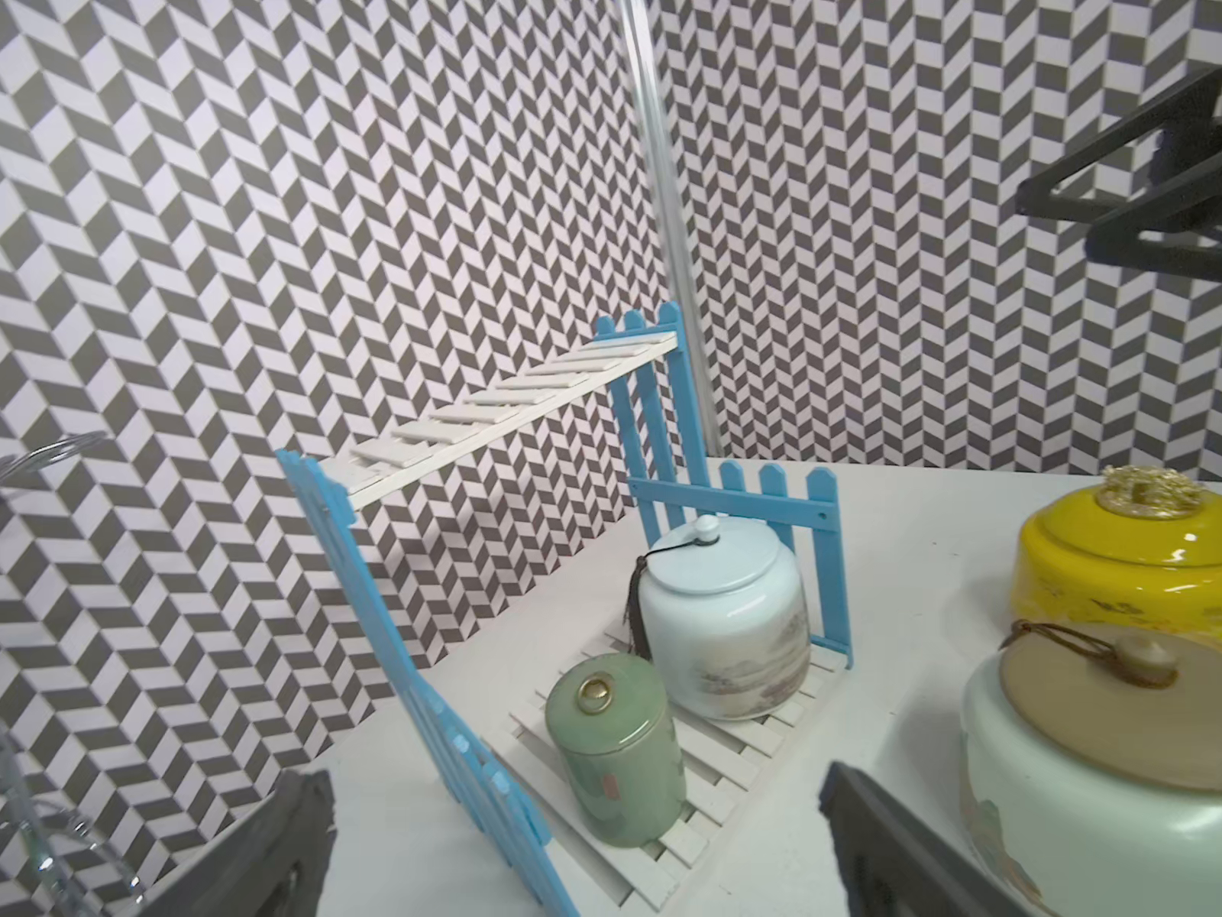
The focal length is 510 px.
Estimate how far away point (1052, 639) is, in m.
0.27
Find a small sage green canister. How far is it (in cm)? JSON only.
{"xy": [611, 727], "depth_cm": 32.0}
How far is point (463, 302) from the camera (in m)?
0.60
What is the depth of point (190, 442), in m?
0.44
